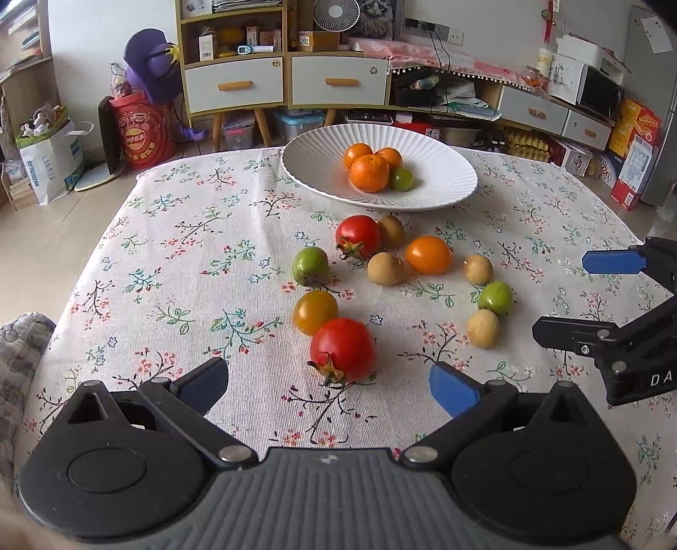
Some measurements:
If you stretched a string from the spot at pixel (301, 47) straight to the spot at pixel (169, 262), how long would it be (centimetres)? Format: JSON
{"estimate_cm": 106.8}

Which is the closer of the two, the spot at pixel (244, 133) or the spot at pixel (301, 47)? Format: JSON
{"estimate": "spot at pixel (301, 47)"}

Which has the larger distance to the camera, the spot at pixel (293, 309) or the spot at pixel (507, 259)? Format: JSON
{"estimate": "spot at pixel (507, 259)"}

Who is nearer to the camera, the spot at pixel (148, 521) or the spot at pixel (411, 317)? Format: JSON
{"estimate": "spot at pixel (148, 521)"}

How far back from the lens is the spot at pixel (169, 262) (centimetres)? Format: JSON
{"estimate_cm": 25.7}

